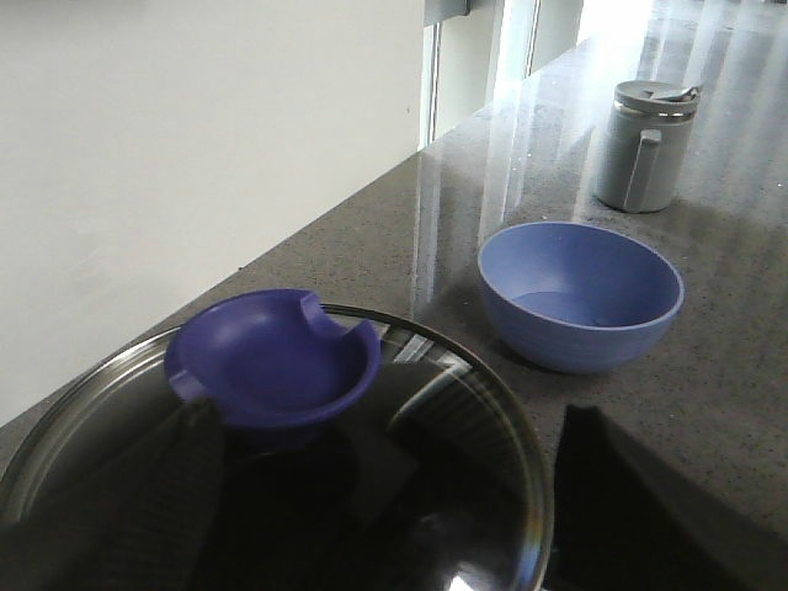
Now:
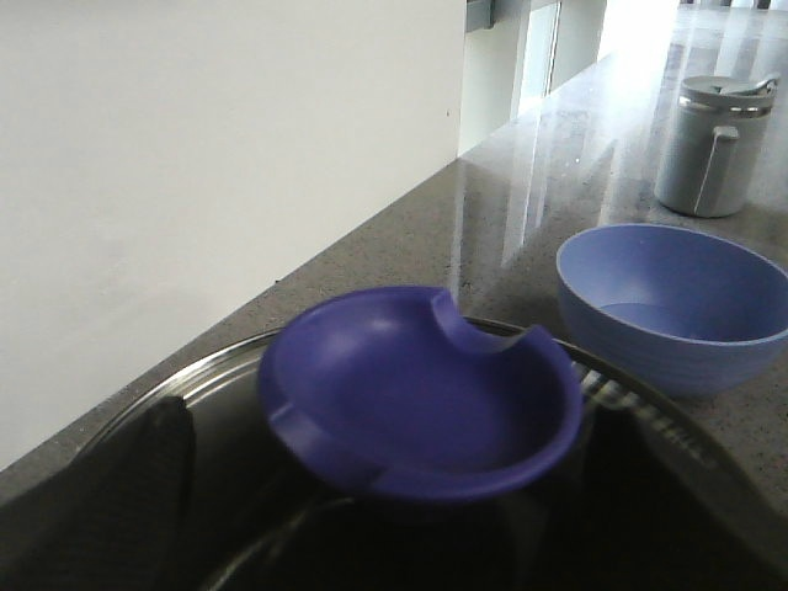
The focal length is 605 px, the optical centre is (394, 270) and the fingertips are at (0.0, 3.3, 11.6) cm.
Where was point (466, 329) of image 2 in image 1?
[322, 320]
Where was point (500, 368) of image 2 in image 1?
[340, 348]
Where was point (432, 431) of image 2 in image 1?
[287, 389]
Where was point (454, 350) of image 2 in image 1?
[313, 335]
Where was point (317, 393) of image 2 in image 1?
[207, 364]
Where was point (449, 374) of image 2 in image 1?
[307, 352]
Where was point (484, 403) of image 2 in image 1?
[325, 372]
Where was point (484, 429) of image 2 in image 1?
[320, 388]
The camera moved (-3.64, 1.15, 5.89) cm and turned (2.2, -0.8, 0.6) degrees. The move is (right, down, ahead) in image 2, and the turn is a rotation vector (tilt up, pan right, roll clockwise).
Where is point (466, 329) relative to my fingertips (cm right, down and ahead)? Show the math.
Match in image 1: (322, 320)
Lens distortion: small
Corrected for the turn = (322, 320) rotated by (-2.2, 0.8, -0.6) degrees = (331, 344)
Parallax in x = 331 - 466 = -135 px
Pixels from centre = 331 - 394 = -63 px
Depth = (focal length × move right - pixels from centre × move ahead) / parallax = (605 × (-3.64) - (-63) × 5.89) / (-135) = (-2202.2 - (-371.07)) / (-135) = -1831.13 / (-135) = 13.6 cm
Right of the camera = (x - centre x) × depth / focal length = (466 - 394) × 13.6 / 605 = 1.6 cm
Down from the camera = (y - centre y) × depth / focal length = (329 - 270) × 13.6 / 605 = 1.3 cm
Offset = (right, down, depth) - fingertips = (1.6, 1.3, 13.6) - (0.0, 3.3, 11.6) = (1.6, -2.0, 2.0) cm
Would closing now pinch that exact spot? no
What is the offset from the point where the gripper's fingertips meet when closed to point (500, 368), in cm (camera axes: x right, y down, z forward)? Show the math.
Match in image 1: (340, 348)
Lens distortion: small
Corrected for the turn = (340, 348) rotated by (-2.2, 0.8, -0.6) degrees = (349, 372)
Parallax in x = 349 - 500 = -151 px
Pixels from centre = 349 - 394 = -45 px
Depth = (focal length × move right - pixels from centre × move ahead) / parallax = (605 × (-3.64) - (-45) × 5.89) / (-151) = (-2202.2 - (-265.05)) / (-151) = -1937.15 / (-151) = 12.8 cm
Right of the camera = (x - centre x) × depth / focal length = (500 - 394) × 12.8 / 605 = 2.2 cm
Down from the camera = (y - centre y) × depth / focal length = (368 - 270) × 12.8 / 605 = 2.1 cm
Offset = (right, down, depth) - fingertips = (2.2, 2.1, 12.8) - (0.0, 3.3, 11.6) = (2.2, -1.2, 1.2) cm
Would closing now pinch that exact spot? maybe
